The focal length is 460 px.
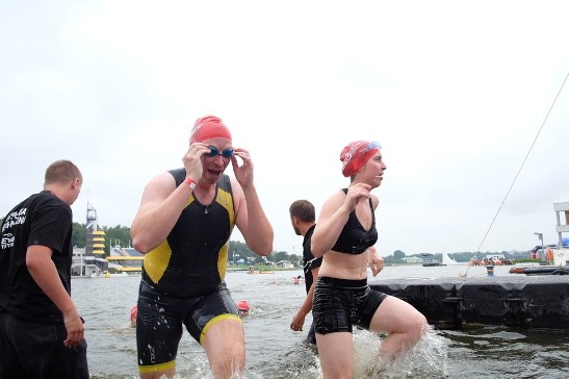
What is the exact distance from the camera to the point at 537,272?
11265mm

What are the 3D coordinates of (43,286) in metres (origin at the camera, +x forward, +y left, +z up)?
(3.37, 1.70, -0.70)

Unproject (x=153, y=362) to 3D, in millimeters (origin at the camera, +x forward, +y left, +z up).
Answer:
(3330, 932, -1249)

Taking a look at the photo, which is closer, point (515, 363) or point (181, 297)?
point (181, 297)

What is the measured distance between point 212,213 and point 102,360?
4.20 metres

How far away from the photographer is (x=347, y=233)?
3.91 metres

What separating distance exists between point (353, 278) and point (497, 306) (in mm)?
3846

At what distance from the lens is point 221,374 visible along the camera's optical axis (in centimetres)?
292

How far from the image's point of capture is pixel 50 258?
3431mm

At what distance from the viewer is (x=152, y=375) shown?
10.9ft

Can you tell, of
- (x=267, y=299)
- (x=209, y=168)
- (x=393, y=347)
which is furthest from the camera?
(x=267, y=299)

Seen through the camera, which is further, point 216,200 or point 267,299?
point 267,299

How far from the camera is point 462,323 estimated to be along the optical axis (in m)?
7.03

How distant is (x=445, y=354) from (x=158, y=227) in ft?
10.5

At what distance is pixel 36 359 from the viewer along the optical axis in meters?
3.48

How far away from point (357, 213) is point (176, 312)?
171 centimetres

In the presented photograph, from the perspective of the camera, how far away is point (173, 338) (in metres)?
3.35

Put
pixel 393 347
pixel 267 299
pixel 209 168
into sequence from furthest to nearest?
pixel 267 299 → pixel 393 347 → pixel 209 168

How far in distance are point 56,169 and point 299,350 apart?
377 centimetres

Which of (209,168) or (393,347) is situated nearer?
(209,168)

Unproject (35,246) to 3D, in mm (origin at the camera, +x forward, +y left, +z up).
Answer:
(3410, 1765, -413)

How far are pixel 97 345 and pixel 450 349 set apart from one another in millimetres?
5873

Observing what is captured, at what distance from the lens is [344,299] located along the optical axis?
3935 millimetres
